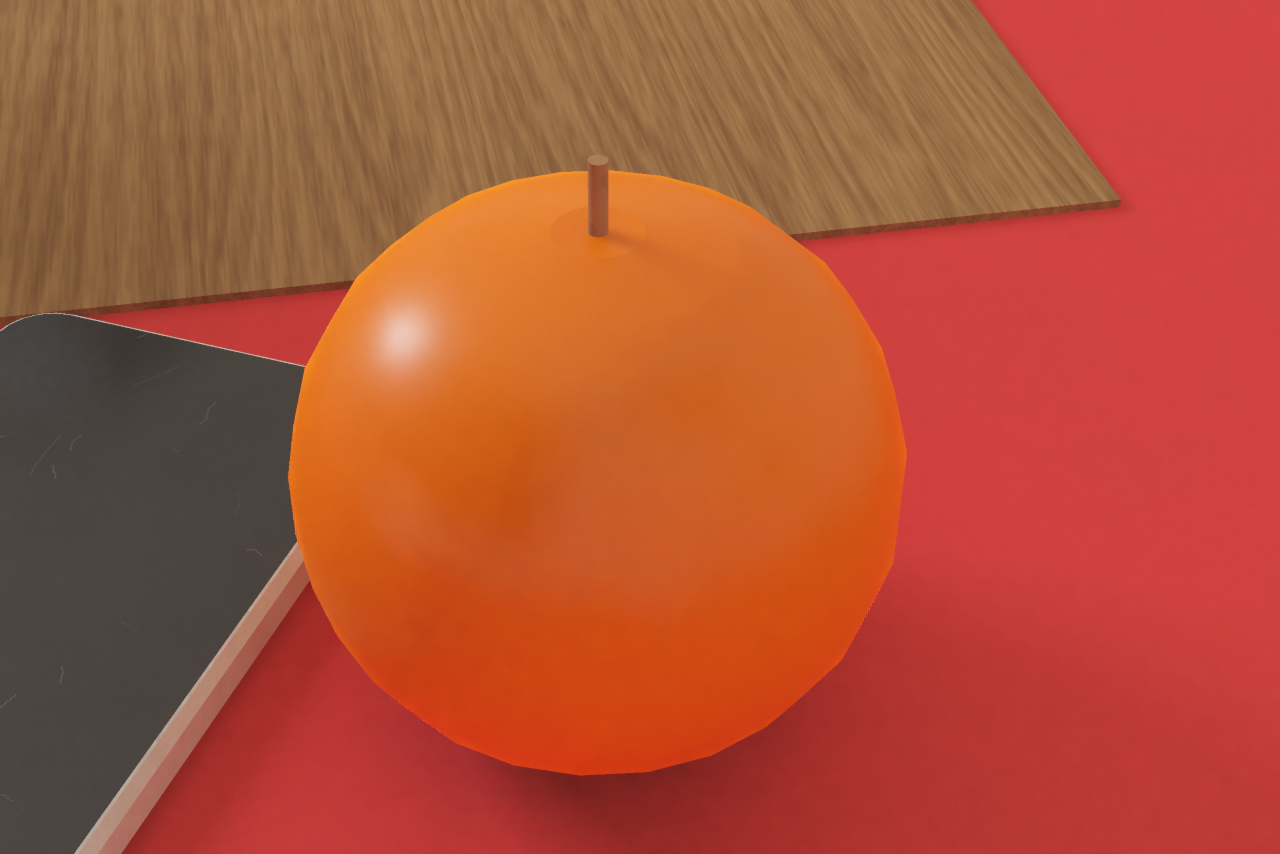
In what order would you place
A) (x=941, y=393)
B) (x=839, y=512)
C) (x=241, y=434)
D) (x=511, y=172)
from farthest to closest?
(x=511, y=172) → (x=941, y=393) → (x=241, y=434) → (x=839, y=512)

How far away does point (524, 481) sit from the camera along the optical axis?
0.732 ft

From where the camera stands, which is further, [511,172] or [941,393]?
[511,172]

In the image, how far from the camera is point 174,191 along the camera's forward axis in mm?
385

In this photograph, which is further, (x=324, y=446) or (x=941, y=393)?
(x=941, y=393)

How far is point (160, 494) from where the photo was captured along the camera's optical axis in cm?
30.3

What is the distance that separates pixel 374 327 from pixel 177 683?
0.218 ft

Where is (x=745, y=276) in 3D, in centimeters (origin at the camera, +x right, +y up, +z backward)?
(1.3, 1.8, -23.8)

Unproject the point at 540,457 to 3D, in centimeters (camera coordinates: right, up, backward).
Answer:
(-1.1, -0.4, -22.3)

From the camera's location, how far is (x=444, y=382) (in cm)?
22.8

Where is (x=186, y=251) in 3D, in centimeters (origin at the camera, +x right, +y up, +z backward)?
(-8.6, 3.3, -36.9)

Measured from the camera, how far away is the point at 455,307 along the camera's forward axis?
233 mm

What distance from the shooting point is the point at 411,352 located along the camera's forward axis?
232 millimetres

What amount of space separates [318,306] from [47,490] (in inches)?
2.80

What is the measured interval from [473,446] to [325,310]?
0.457 feet

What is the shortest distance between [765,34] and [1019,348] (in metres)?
0.124

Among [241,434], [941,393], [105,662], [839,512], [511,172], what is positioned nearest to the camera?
[839,512]

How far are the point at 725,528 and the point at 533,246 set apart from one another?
0.140 ft

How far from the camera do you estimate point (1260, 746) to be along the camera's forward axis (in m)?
0.276

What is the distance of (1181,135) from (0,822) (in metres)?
0.277

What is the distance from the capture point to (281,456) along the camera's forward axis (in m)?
0.311

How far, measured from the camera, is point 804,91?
42.0 centimetres

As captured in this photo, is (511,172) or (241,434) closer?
(241,434)
